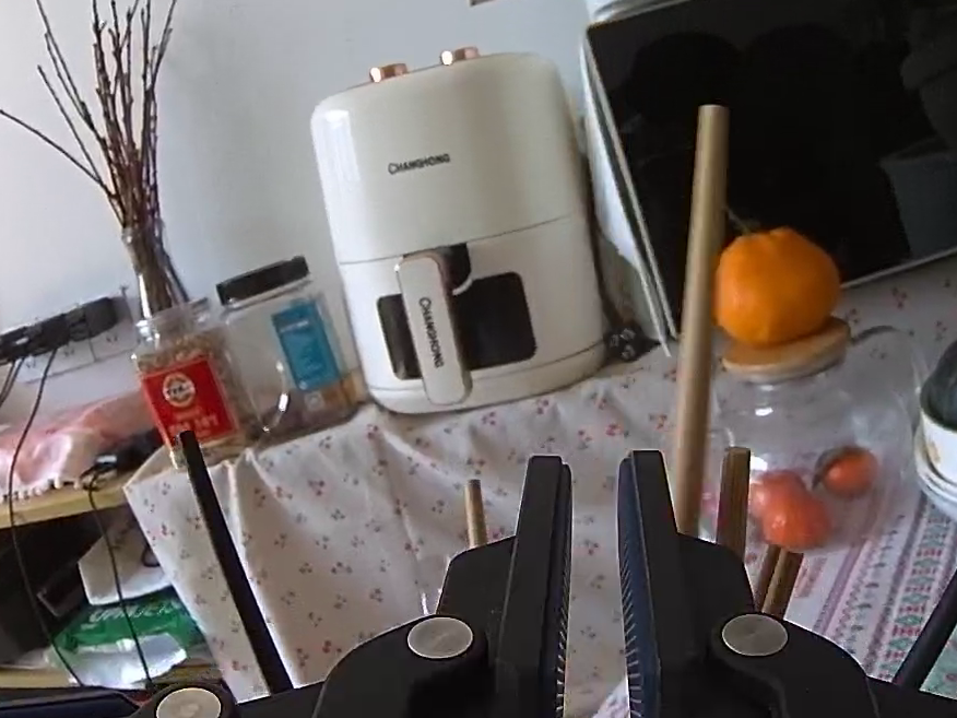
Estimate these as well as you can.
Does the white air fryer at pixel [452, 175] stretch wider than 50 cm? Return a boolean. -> False
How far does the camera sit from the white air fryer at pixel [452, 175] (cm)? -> 66.0
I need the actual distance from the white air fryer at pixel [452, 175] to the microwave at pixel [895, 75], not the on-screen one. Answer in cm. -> 36.7
